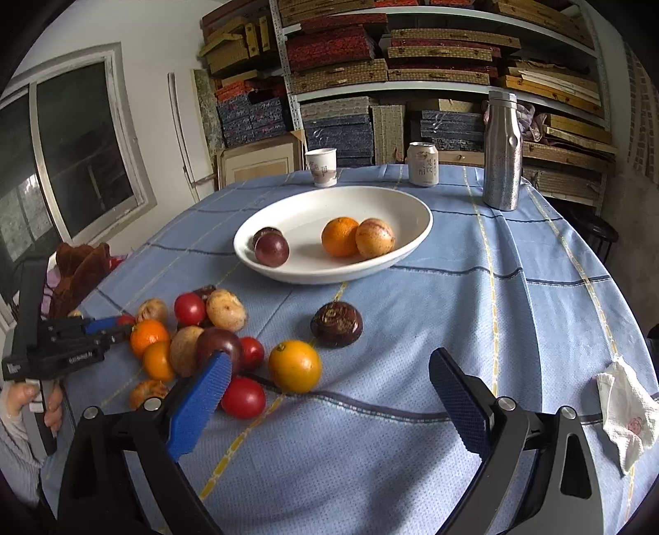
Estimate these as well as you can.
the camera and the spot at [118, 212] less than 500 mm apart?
no
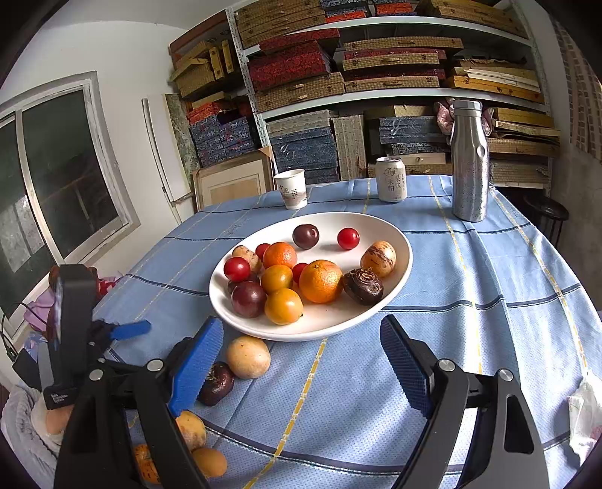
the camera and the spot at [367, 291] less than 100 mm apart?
no
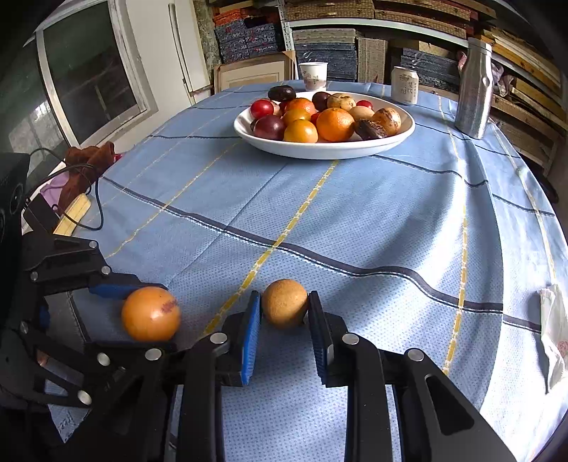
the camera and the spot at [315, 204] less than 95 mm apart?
no
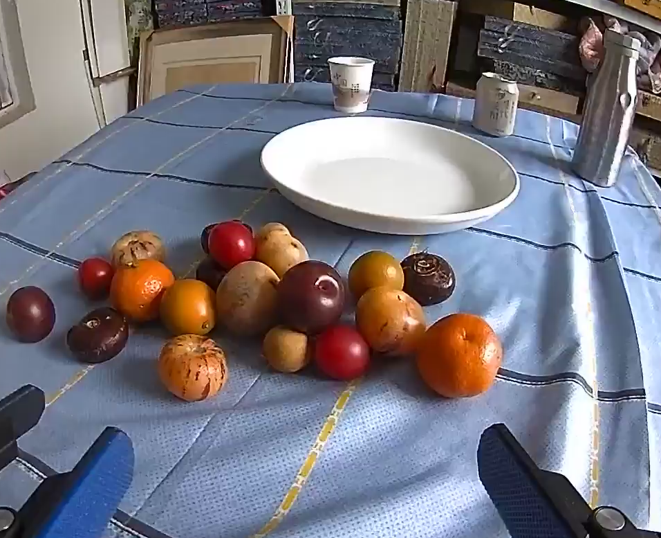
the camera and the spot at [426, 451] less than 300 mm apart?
yes
